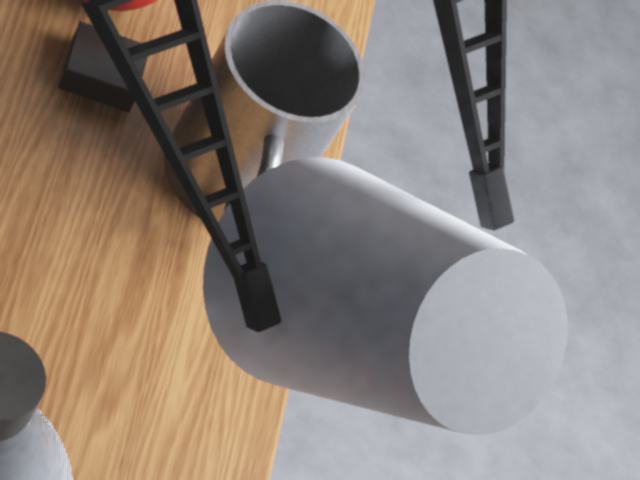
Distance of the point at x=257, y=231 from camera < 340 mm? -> no
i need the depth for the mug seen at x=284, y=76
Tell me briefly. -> 1029 mm.
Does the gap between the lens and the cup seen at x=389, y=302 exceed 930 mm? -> no
